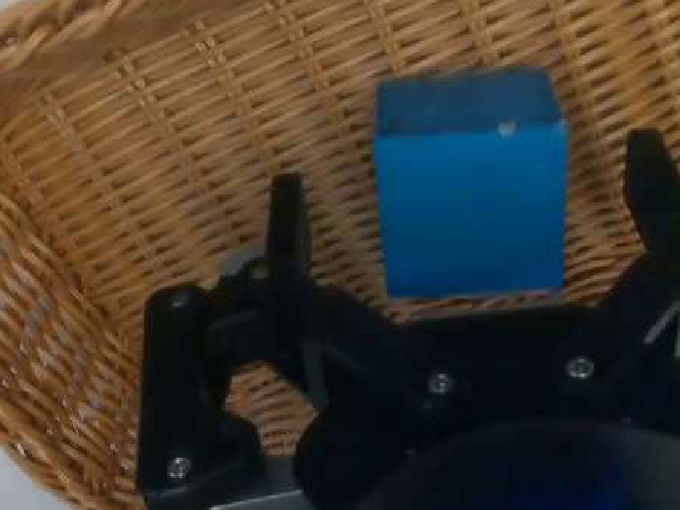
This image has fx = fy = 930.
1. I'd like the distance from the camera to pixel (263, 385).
about 13.8 inches
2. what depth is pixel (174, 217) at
about 12.5 inches
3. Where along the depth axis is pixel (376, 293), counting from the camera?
about 12.9 inches
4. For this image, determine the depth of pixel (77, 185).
about 12.4 inches
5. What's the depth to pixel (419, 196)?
about 9.9 inches
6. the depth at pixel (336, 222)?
about 12.4 inches
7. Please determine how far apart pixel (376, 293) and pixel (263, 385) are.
about 2.4 inches
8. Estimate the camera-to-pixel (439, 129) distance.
about 9.7 inches
